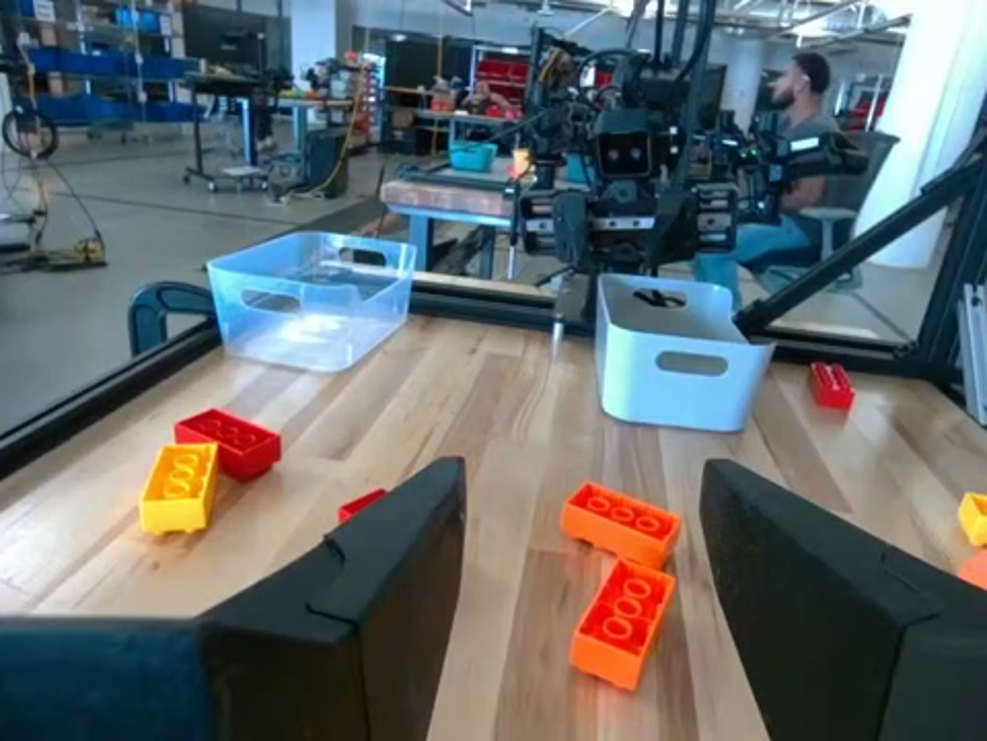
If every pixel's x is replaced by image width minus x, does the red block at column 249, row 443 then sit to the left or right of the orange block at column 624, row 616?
right
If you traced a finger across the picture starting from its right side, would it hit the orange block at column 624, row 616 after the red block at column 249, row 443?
no
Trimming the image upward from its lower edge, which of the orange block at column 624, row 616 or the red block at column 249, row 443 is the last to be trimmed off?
the red block
